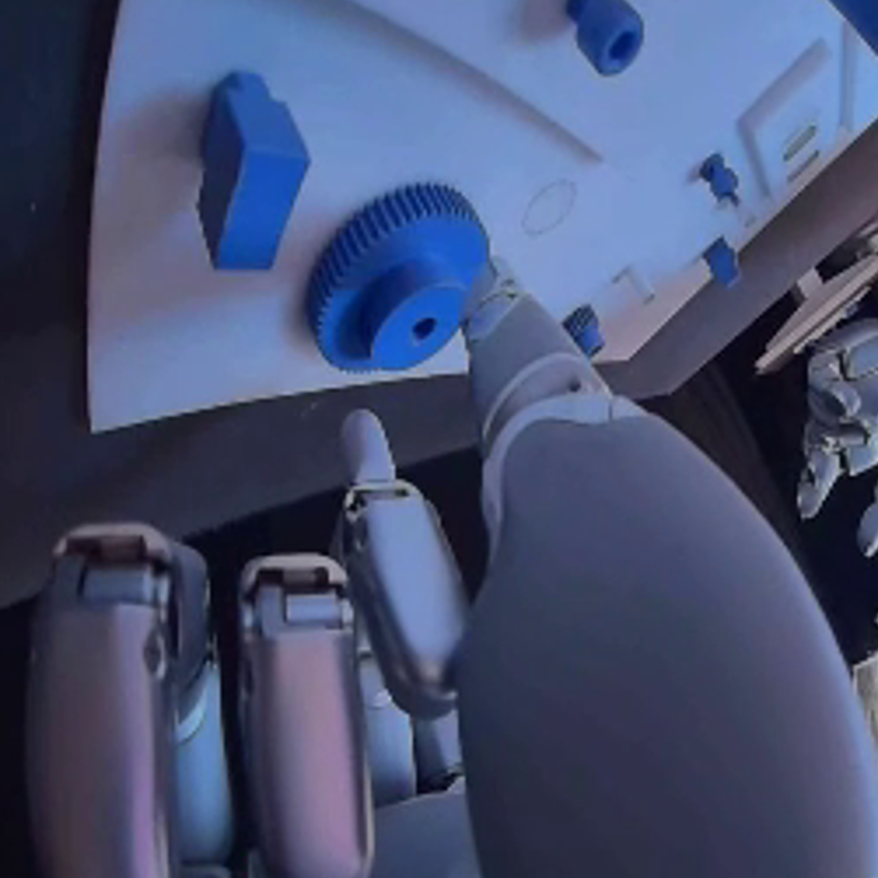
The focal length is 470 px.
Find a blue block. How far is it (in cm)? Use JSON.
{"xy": [250, 166], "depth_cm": 6.2}
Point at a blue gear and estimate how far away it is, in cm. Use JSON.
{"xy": [397, 281], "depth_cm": 12.4}
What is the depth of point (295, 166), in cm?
6.7
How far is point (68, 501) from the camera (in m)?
0.144
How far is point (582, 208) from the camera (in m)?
0.173
